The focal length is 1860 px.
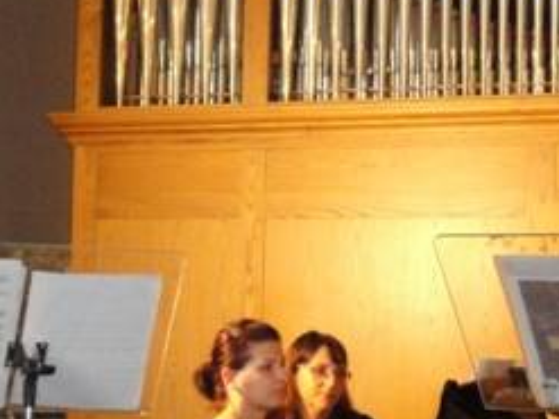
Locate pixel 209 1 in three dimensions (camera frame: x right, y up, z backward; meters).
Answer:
(-0.24, 0.72, -6.49)

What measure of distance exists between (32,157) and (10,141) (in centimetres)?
21

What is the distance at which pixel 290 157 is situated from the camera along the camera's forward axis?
20.8 ft

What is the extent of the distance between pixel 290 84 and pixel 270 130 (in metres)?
0.17

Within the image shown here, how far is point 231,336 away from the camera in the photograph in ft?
14.6

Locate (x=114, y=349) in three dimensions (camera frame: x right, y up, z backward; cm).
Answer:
(-30, -26, -339)

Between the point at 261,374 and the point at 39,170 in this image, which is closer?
the point at 261,374

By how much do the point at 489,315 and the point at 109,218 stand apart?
7.85ft

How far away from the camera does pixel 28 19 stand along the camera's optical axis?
26.8 feet

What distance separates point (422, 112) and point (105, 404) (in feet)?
9.52

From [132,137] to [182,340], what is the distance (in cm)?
74

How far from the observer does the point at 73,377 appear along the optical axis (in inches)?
133

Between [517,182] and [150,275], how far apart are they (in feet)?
9.53

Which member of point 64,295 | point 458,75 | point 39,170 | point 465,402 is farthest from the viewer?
point 39,170

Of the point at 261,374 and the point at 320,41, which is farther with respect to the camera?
the point at 320,41

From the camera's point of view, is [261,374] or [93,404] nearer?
[93,404]

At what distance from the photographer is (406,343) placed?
20.2ft

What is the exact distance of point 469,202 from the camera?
611cm

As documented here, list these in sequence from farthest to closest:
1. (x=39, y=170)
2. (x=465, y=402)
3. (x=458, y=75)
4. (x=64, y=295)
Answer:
(x=39, y=170) > (x=458, y=75) > (x=465, y=402) > (x=64, y=295)

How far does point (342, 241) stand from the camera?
20.6 ft

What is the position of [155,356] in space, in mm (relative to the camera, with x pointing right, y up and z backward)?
(-231, -273, -3456)

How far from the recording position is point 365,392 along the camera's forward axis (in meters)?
6.18

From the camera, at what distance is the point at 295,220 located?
6331 millimetres
